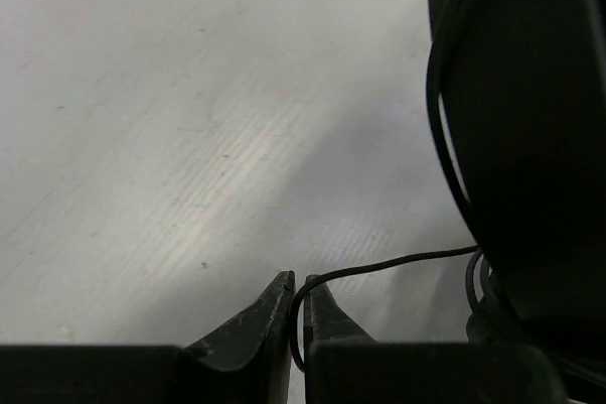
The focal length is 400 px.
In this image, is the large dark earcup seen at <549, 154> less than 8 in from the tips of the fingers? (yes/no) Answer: Yes.
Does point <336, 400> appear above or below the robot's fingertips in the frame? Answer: Below.
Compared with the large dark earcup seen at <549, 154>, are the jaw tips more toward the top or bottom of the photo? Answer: Bottom.
